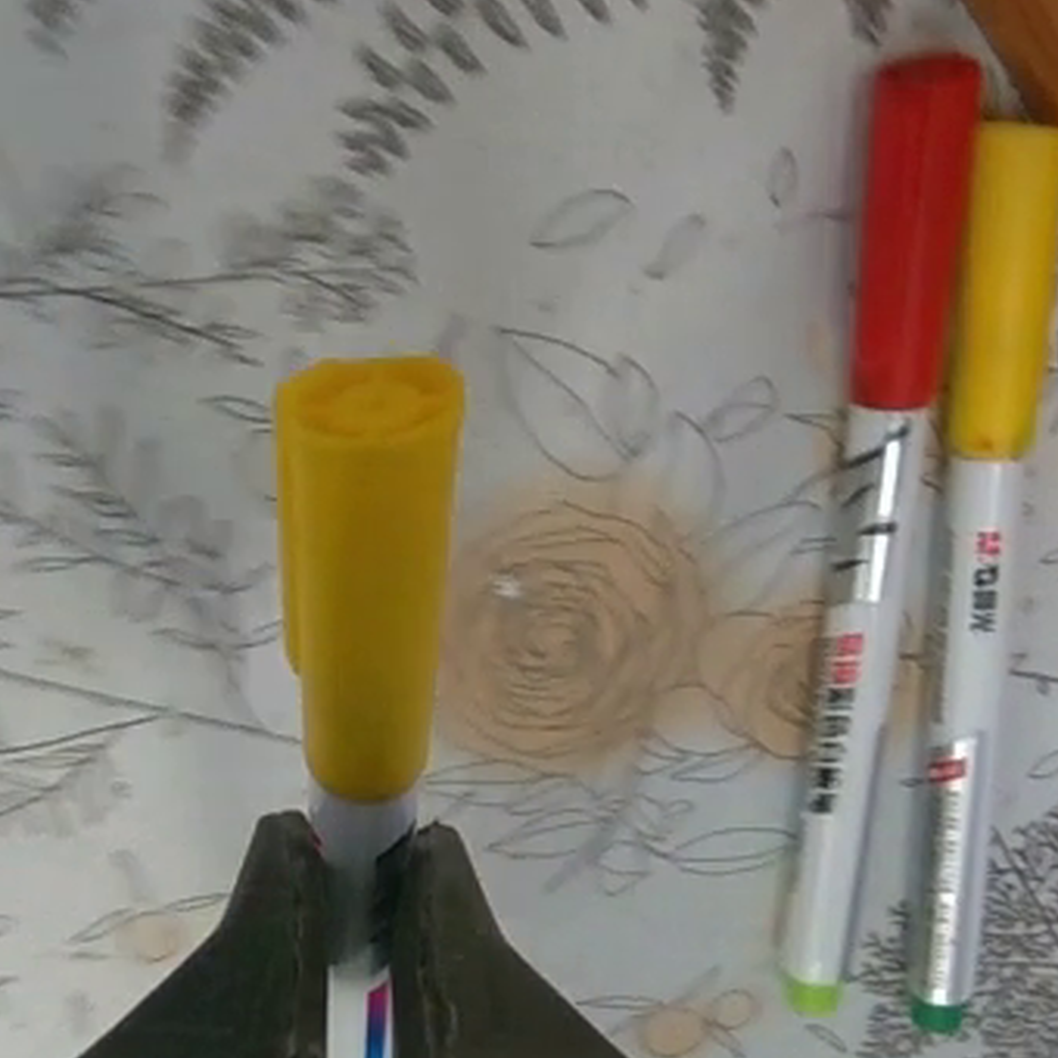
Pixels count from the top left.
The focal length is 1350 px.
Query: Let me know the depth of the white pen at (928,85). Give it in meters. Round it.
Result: 0.16
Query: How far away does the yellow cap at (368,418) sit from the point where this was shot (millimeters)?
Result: 88
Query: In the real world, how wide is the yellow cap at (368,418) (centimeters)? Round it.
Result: 1
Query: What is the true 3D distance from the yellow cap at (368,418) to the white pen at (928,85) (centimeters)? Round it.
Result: 11
